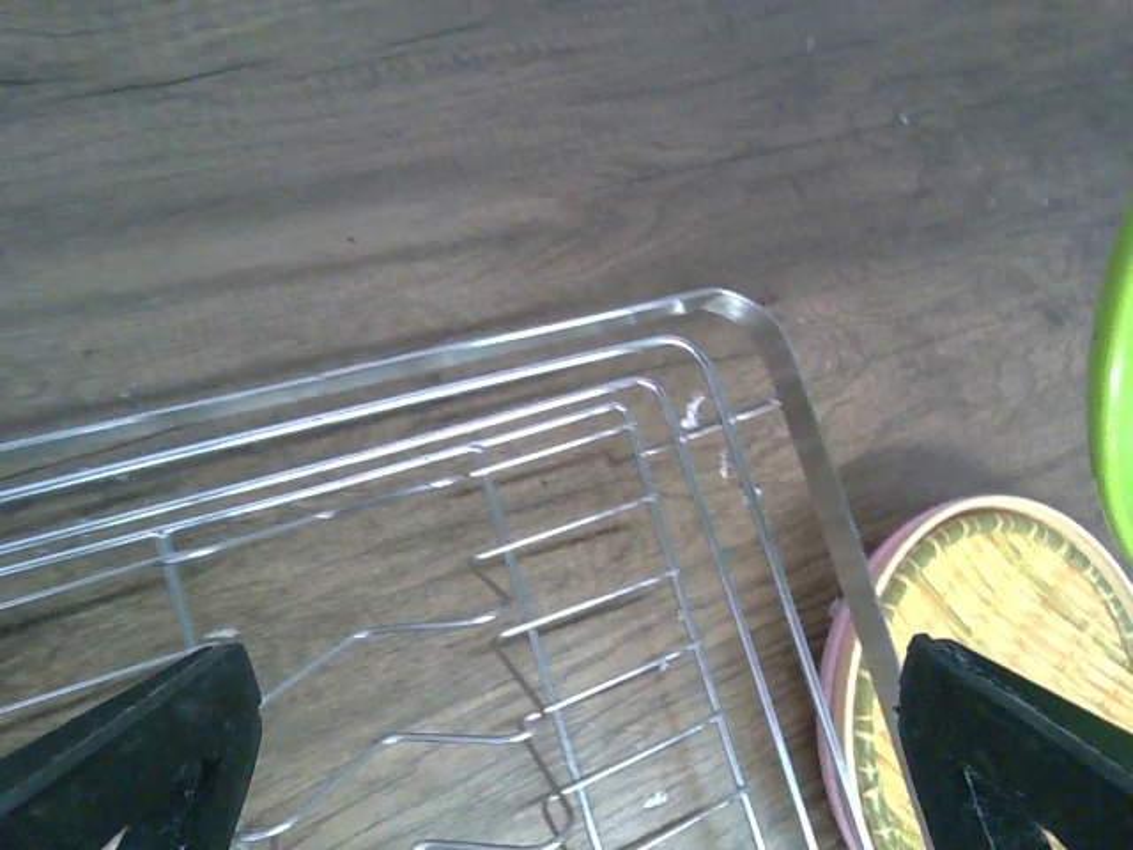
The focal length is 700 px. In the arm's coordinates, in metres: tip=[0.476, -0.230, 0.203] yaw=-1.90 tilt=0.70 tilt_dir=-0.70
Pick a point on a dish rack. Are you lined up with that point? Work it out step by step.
Dish rack: at (489, 558)
Going straight down, the gripper lands at: (439, 618)
Error right in the picture ≈ 0.019 m
Error up in the picture ≈ 0.022 m
Picture right, in the arm's axes = (cos(yaw), sin(yaw)) = (cos(-1.90), sin(-1.90)) = (-0.323, -0.946)
Picture up, in the arm's axes = (-sin(yaw), cos(yaw)) = (0.946, -0.323)
Move = error right × picture right + error up × picture up = 0.019 × (-0.323, -0.946) + 0.022 × (0.946, -0.323) = (0.015, -0.025) m
New position = tip + move = (0.476, -0.230) + (0.015, -0.025) = (0.491, -0.255) m
Distance to move = √(0.015² + (-0.025)²) = 0.029 m
Lined up (within 0.02 m)? 0.029 ≥ 0.02, so no
